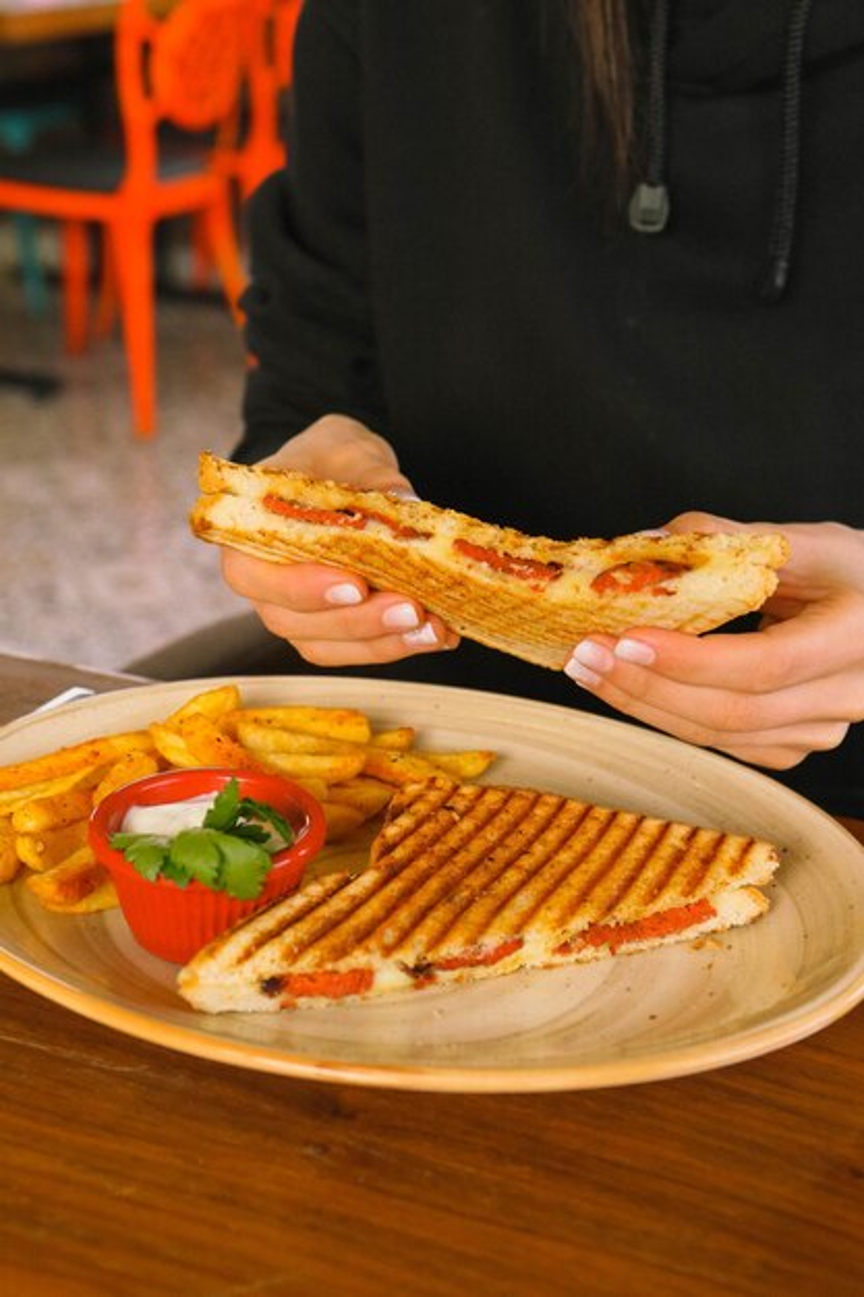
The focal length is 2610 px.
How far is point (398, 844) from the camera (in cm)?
75.7
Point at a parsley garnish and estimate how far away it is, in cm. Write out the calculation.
Pixel: (214, 848)
Edge pixels: (129, 860), (293, 833)
Span in the image = sqrt((293 - 129)**2 + (860 - 833)**2) = 166 px
Physical span ~ 4.5 cm
Depth = focal length * physical span / span in the image = 2610 * 4.5 / 166 = 70.8 cm
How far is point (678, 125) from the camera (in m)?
0.966
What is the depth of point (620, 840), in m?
0.770
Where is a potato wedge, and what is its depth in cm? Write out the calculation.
Pixel: (311, 722)
Edge pixels: (228, 715), (371, 730)
Span in the image = sqrt((371 - 228)**2 + (730 - 715)**2) = 144 px
Physical span ~ 4.5 cm
Depth = focal length * physical span / span in the image = 2610 * 4.5 / 144 = 81.6 cm
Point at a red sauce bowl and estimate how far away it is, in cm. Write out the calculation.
Pixel: (197, 902)
Edge pixels: (119, 896), (320, 804)
Span in the image = sqrt((320 - 119)**2 + (896 - 804)**2) = 221 px
Physical span ~ 6.1 cm
Depth = focal length * physical span / span in the image = 2610 * 6.1 / 221 = 72.0 cm
